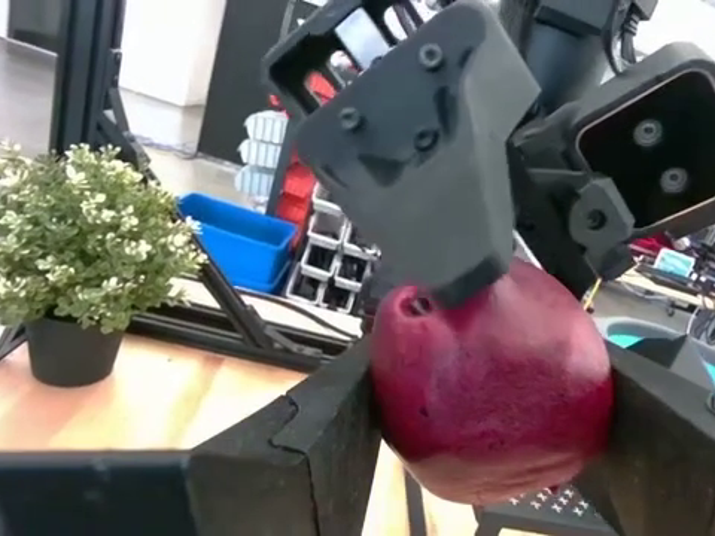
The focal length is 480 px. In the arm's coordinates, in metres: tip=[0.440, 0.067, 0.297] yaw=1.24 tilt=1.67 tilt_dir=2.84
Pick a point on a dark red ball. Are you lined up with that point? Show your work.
Dark red ball: pixel (496, 378)
Going straight down, the gripper lands: below the image
Error right in the image ~ -0.003 m
Error up in the image ~ -0.029 m (measured parallel to the ground, though from here the point appears above the landing spot)
Image right, in the arm's axes = (cos(yaw), sin(yaw)) = (cos(1.24), sin(1.24)) = (0.325, 0.946)
Image up, in the arm's axes = (-sin(yaw), cos(yaw)) = (-0.946, 0.325)
Move = error right * image right + error up * image up = -0.003 * (0.325, 0.946) + (-0.029) * (-0.946, 0.325) = (0.026, -0.012) m
Target = tip + move = (0.440, 0.067) + (0.026, -0.012) = (0.466, 0.055) m
Length of the move = sqrt(0.026**2 + (-0.012)**2) = 0.029 m
Lined up (within 0.02 m)? 0.029 >= 0.02, so no
